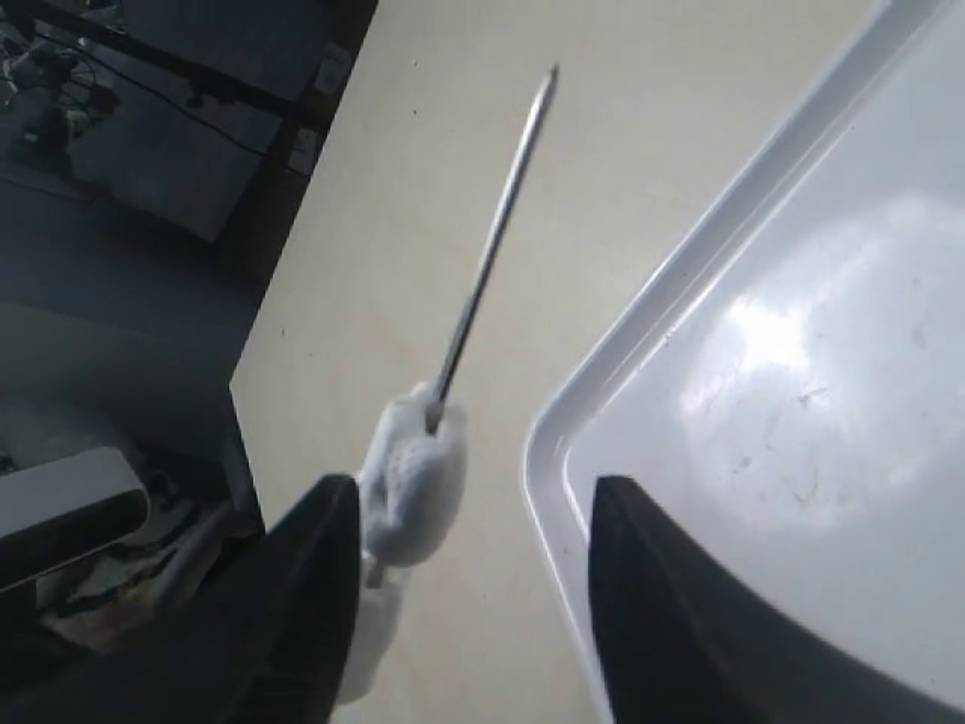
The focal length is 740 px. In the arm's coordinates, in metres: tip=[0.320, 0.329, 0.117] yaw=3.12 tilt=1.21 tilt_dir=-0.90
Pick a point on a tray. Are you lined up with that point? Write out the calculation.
Tray: pixel (775, 385)
Spot straight below the gripper: (937, 590)
Gap right in the picture: about -0.035 m
Gap up in the picture: about 0.065 m
Picture right, in the arm's axes = (cos(yaw), sin(yaw)) = (cos(3.12), sin(3.12)) = (-1.000, 0.022)
Picture up, in the arm's axes = (-sin(yaw), cos(yaw)) = (-0.022, -1.000)
Move = gap right * picture right + gap up * picture up = -0.035 * (-1.000, 0.022) + 0.065 * (-0.022, -1.000) = (0.034, -0.066) m
Goal = tip + move = (0.320, 0.329) + (0.034, -0.066) = (0.354, 0.263) m
Length of the move = sqrt(0.034^2 + (-0.066)^2) = 0.074 m
Lined up (within 0.02 m)? 0.074 >= 0.02, so no
